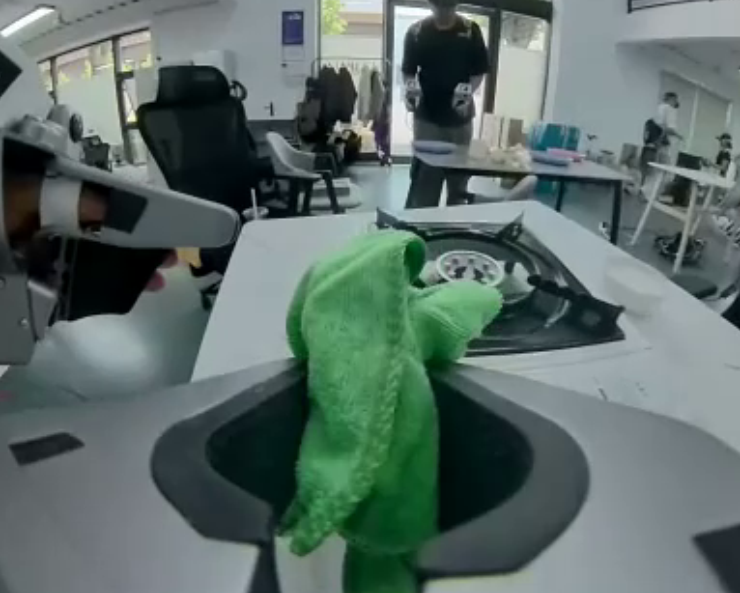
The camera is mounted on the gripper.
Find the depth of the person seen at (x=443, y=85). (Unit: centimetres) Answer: 133.6
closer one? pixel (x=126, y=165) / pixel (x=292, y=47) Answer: pixel (x=292, y=47)
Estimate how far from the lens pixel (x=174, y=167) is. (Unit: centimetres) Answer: 95.2
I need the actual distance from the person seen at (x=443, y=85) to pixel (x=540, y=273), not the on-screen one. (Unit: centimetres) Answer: 159.6
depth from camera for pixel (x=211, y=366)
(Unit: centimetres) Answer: 28.5
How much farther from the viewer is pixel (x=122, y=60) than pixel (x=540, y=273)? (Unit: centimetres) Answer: 233.5
